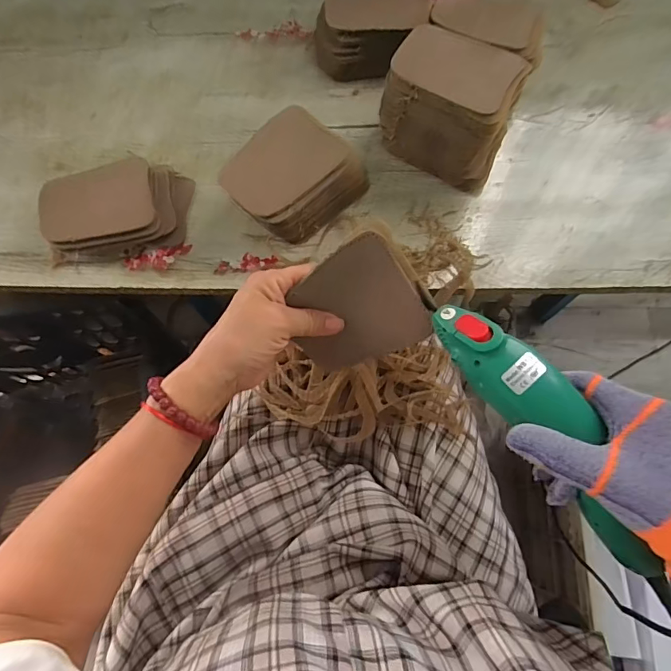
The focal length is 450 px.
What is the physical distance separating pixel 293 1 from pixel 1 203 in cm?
46.8

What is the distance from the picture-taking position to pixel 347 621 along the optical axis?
246 millimetres

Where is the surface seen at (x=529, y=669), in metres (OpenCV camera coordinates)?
(0.094, 0.161, 0.218)

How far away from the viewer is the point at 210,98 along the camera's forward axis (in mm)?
572

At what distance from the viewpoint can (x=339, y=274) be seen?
33.4 centimetres

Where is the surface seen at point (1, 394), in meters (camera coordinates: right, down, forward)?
(-0.596, 0.105, 0.807)

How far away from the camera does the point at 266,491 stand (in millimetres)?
403

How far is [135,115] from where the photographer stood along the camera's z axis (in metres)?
0.565

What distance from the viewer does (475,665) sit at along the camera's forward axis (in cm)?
23.8

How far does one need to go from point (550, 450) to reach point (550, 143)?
431mm

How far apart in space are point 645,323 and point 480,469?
0.819 m

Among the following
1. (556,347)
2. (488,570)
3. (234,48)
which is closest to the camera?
(488,570)

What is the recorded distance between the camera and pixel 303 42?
597 millimetres

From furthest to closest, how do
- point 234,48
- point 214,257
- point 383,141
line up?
point 234,48, point 383,141, point 214,257

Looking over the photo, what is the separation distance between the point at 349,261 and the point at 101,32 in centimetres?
56.0

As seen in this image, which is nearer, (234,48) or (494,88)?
(494,88)

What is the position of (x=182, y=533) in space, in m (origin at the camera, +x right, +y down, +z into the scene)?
(-0.130, 0.169, 0.385)

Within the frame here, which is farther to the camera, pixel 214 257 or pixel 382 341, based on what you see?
pixel 214 257

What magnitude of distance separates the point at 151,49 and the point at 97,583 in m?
0.631

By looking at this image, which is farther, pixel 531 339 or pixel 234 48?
pixel 531 339

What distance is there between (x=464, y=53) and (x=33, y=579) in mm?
549

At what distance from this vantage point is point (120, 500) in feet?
0.953

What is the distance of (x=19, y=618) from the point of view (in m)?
0.258
